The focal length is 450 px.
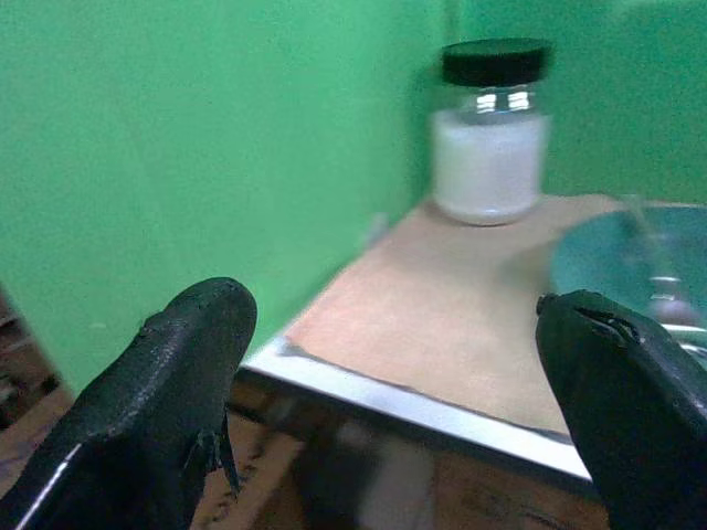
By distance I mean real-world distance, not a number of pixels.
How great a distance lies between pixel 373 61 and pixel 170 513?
363mm

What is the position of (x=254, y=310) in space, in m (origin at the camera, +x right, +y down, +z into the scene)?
(-0.024, 0.011, 0.105)

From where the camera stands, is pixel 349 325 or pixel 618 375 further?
pixel 349 325

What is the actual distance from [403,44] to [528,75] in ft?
0.36

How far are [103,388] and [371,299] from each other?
293mm

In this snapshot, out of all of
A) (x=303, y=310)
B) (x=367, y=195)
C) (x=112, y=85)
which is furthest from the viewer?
(x=367, y=195)

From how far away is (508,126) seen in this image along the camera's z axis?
392 millimetres

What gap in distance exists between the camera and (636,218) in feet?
1.21

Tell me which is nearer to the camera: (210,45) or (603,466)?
(603,466)

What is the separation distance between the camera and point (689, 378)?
6.3 centimetres

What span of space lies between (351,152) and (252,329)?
11.12 inches

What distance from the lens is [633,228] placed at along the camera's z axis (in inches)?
14.30

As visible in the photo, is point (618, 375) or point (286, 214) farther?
point (286, 214)

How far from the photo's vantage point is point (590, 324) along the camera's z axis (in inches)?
3.13

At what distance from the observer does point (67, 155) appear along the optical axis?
0.629 feet

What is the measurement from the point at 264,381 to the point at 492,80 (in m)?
0.30

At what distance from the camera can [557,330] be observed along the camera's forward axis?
0.09 metres

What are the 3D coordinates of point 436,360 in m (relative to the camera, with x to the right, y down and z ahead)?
(0.052, 0.062, 0.293)

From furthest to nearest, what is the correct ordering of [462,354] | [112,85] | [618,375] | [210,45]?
1. [462,354]
2. [210,45]
3. [112,85]
4. [618,375]

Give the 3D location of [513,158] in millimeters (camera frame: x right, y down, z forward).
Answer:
(141, -96, 406)

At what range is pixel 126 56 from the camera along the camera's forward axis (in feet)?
0.66

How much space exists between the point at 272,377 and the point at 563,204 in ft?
1.12

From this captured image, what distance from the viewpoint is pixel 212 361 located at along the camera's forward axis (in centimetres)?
7.7
